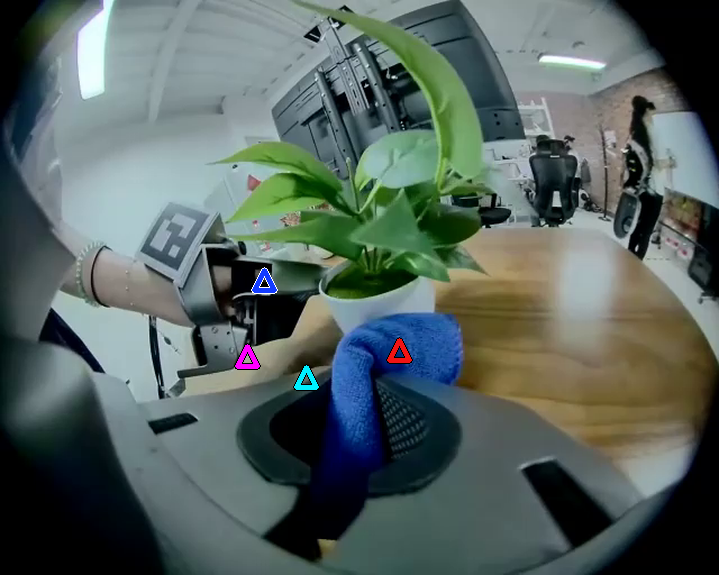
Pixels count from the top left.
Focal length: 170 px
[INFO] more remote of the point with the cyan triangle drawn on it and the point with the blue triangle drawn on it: The point with the blue triangle drawn on it
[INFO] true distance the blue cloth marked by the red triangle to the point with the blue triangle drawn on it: 123 millimeters
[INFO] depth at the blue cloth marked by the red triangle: 83 millimeters
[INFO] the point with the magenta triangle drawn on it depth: 221 millimeters
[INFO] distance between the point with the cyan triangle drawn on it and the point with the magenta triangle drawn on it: 219 millimeters
